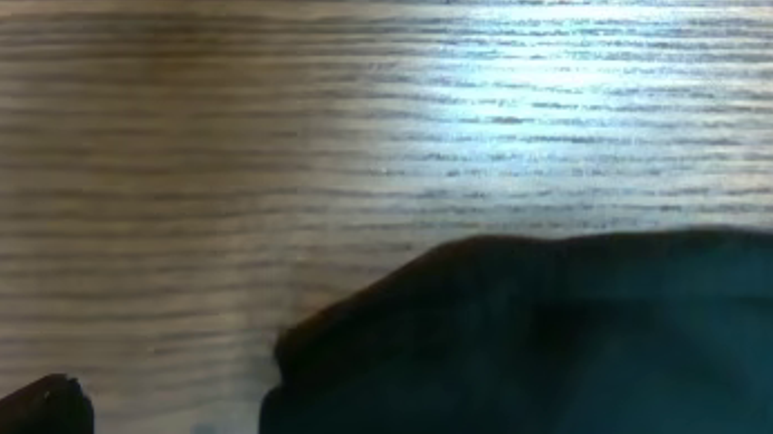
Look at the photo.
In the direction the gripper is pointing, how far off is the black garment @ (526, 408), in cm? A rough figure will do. 5 cm
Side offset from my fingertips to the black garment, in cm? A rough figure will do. right: 2 cm
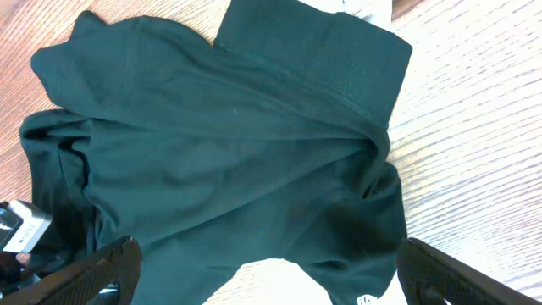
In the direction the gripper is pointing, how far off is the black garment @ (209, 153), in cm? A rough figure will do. 19 cm
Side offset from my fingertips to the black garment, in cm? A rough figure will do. left: 6 cm
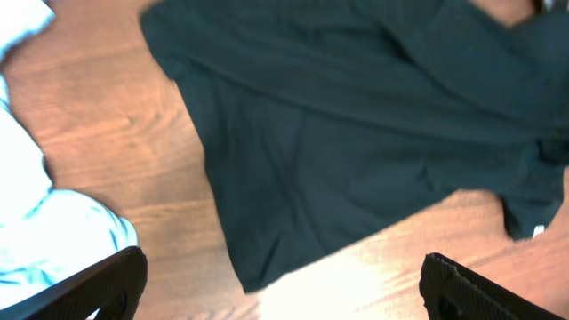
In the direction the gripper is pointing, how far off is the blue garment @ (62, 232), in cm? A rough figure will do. 21 cm
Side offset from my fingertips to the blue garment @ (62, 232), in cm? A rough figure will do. left: 28 cm
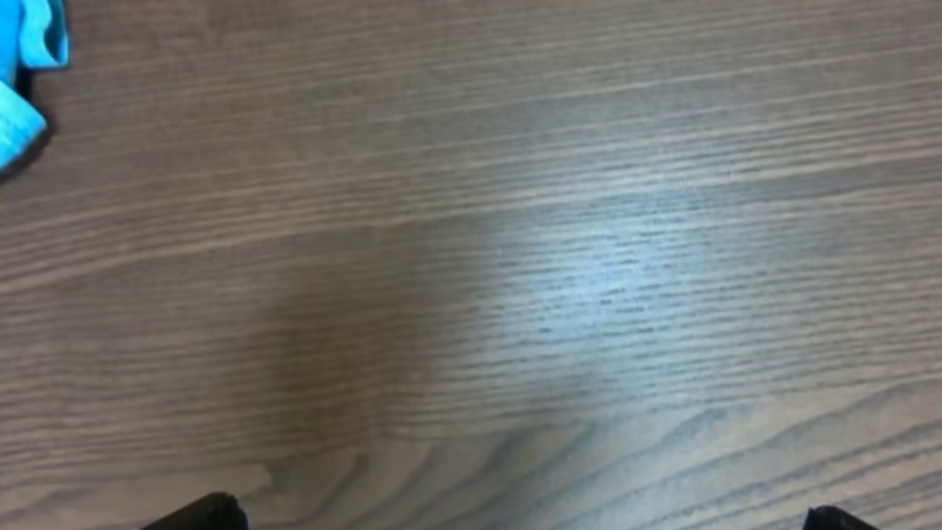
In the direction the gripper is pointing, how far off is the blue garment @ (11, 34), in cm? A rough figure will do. 16 cm
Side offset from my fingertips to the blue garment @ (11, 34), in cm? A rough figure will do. left: 19 cm
